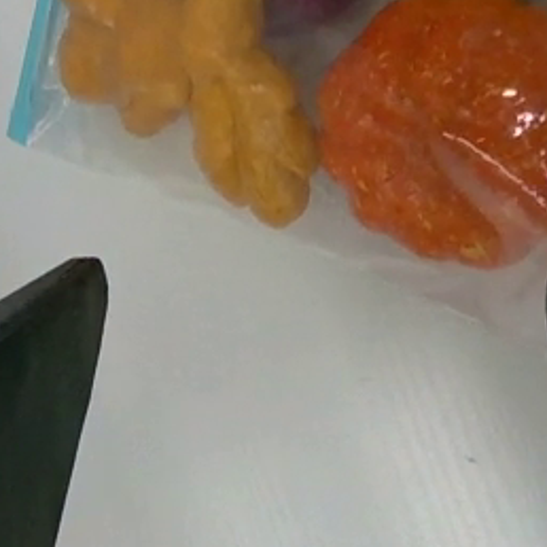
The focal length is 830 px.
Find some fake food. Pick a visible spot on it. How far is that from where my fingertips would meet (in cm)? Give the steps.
Where the fingertips would meet: pixel (323, 280), depth ≈ 14.9 cm
Fake food: pixel (463, 117), depth ≈ 21.2 cm
Ahead = object depth - fingertip depth = 21.2 - 14.9 = 6.3 cm
Right of the fingertips ≈ 3.5 cm
Down from the fingertips ≈ -3.3 cm
Total distance = √(ahead² + right² + down²) = √(6.3² + 3.5² + (-3.3)²) = 7.9 cm
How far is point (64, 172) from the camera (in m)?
0.352
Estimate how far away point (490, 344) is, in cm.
27.2
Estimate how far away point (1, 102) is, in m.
0.370
